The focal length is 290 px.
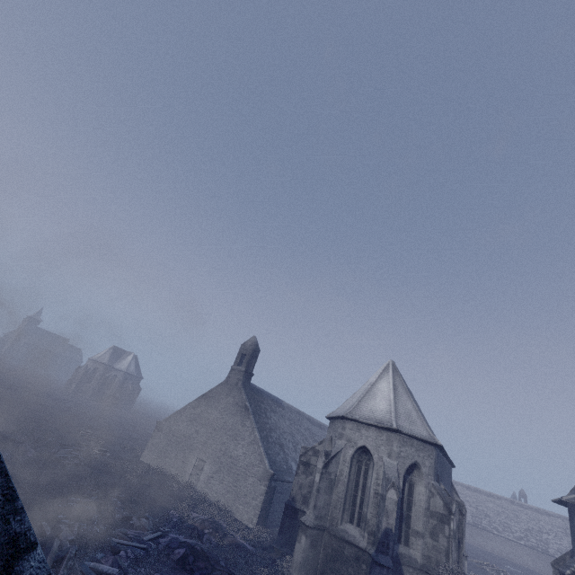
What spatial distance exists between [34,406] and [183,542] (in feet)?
108

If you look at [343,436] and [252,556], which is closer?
[252,556]

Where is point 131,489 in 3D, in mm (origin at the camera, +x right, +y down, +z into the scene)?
(-9268, 11992, 17094)

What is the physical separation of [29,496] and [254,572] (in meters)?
10.2

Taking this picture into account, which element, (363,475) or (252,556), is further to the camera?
(363,475)

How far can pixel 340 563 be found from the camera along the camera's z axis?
13203mm

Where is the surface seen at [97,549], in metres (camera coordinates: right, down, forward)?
(-6.77, 9.33, 10.24)

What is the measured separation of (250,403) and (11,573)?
25.6m

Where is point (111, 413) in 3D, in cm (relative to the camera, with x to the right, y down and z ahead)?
(-3183, 2287, 5209)

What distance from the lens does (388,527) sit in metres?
12.5

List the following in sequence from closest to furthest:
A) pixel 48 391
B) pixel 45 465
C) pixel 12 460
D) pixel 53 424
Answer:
pixel 12 460
pixel 45 465
pixel 53 424
pixel 48 391

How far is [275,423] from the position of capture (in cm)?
2675

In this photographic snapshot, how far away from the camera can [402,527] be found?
13891mm

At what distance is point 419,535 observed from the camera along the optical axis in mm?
13680

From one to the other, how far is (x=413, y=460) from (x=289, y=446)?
14.1 m

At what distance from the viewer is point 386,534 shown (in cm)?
1238

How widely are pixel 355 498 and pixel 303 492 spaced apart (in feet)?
12.0

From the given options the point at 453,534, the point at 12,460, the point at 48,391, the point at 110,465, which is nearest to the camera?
the point at 453,534

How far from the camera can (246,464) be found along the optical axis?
69.3ft

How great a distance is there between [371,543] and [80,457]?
60.9 ft

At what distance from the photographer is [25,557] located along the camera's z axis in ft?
3.96

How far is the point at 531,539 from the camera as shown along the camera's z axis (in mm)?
47656

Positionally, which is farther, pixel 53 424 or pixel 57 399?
pixel 57 399
